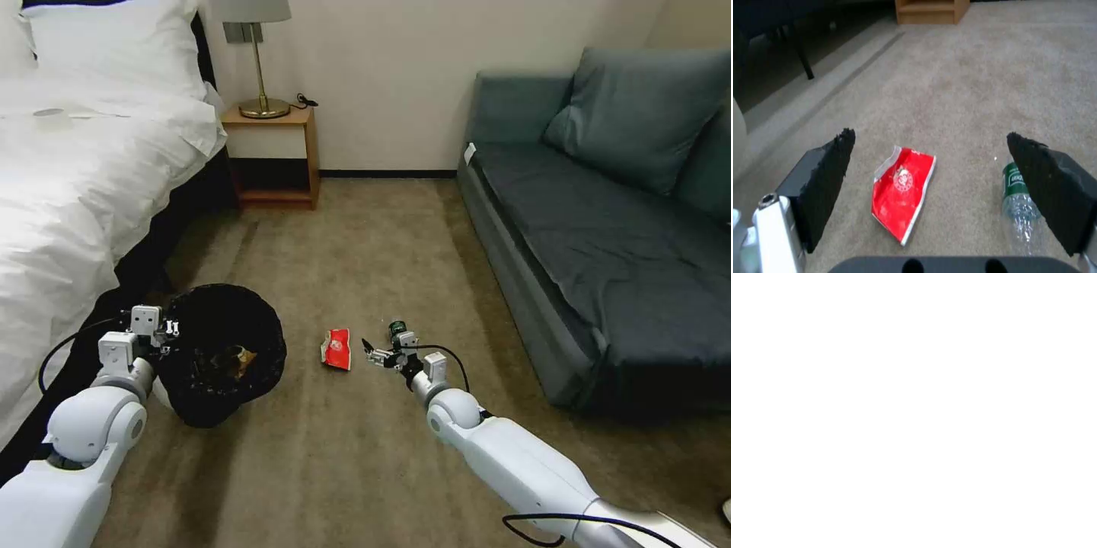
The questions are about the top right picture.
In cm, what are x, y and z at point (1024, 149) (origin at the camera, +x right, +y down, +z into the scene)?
(6.2, 0.5, 10.4)

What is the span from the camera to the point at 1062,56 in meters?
0.660

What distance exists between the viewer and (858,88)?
71.3cm

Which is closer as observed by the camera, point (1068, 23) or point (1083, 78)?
point (1083, 78)

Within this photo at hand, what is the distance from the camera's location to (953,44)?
869 mm

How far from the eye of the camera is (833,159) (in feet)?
0.305

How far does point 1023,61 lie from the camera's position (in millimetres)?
678

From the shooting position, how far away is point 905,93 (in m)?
0.644

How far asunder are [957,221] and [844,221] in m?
0.220

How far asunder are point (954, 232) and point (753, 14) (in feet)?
2.573

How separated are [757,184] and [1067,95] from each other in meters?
0.852

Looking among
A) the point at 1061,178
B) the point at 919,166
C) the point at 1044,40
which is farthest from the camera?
the point at 1044,40

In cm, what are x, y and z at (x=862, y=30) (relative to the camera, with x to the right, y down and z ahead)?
(-35.3, -53.9, 124.0)

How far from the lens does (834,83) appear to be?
0.771 meters

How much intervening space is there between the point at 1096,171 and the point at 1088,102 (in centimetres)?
20.6

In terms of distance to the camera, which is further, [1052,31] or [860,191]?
[1052,31]

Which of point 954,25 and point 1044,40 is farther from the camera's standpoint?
point 954,25

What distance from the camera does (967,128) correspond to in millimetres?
490

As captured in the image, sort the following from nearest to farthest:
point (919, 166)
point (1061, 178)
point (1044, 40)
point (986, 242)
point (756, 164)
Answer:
point (1061, 178)
point (986, 242)
point (919, 166)
point (756, 164)
point (1044, 40)

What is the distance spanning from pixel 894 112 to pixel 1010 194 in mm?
375

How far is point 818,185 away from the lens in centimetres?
8.0

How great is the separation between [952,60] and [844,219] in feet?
1.995

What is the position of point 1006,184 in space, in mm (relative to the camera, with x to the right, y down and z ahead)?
(158, 62, 318)
